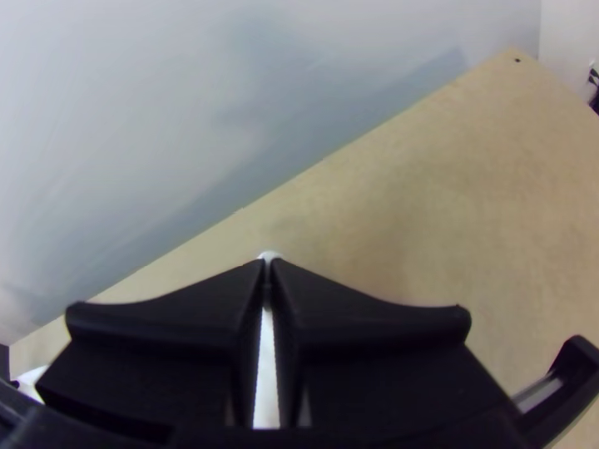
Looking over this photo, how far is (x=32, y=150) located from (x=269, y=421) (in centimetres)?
38.1

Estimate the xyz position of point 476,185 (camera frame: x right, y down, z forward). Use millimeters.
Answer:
(134, -25, 184)

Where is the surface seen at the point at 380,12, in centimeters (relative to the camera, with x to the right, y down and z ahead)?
(10.2, -23.9, 25.3)

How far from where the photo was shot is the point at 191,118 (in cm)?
29.2

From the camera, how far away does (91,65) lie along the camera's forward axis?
0.627 feet

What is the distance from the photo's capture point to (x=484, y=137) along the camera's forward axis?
19.3 centimetres

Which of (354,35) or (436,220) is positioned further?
(354,35)

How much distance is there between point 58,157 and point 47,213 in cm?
12.1

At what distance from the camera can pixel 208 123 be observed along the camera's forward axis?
305mm

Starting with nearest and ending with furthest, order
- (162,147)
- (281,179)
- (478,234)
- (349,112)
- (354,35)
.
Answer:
(478,234)
(354,35)
(162,147)
(349,112)
(281,179)

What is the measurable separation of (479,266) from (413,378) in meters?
0.163

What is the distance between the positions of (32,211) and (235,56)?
378 millimetres

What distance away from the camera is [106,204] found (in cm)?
34.1

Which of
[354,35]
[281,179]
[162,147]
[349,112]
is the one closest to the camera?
[354,35]

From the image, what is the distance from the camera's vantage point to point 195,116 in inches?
11.52

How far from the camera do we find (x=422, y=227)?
0.632ft

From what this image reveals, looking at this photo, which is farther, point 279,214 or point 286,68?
point 286,68

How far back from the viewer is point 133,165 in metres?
0.310

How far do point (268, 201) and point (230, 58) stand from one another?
6.05 inches

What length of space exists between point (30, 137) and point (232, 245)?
0.281 metres

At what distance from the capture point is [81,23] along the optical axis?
0.153 m

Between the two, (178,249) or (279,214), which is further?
(178,249)

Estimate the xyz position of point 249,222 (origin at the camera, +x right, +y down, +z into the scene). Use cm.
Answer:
(-4.4, -0.2, 25.5)
